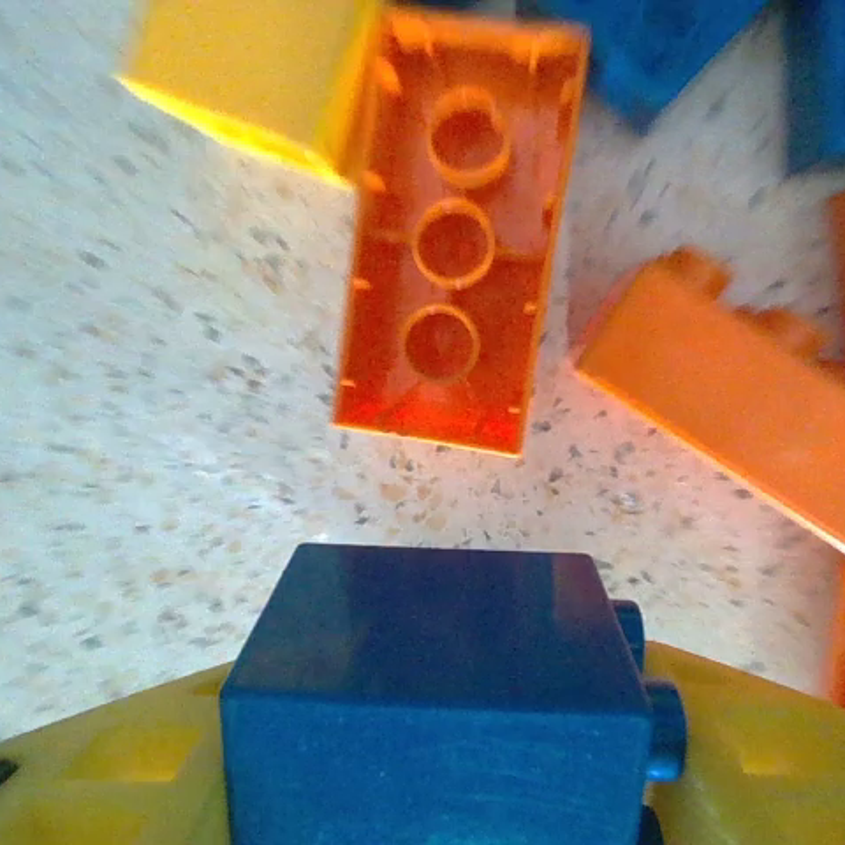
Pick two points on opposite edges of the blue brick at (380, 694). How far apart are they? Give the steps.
True size ≈ 4.6 cm
Edge pixels: (220, 694), (675, 694)
Apparent size = 675 - 220 = 455 px
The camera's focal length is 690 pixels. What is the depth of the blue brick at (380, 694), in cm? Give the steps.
Depth = focal length * true size / apparent size = 690 * 4.6 / 455 = 7.0 cm
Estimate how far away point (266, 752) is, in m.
0.07
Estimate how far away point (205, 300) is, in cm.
13.7
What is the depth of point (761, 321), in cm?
9.9
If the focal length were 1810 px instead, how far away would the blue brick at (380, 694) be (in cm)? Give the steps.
Depth = focal length * true size / apparent size = 1810 * 4.6 / 455 = 18.3 cm
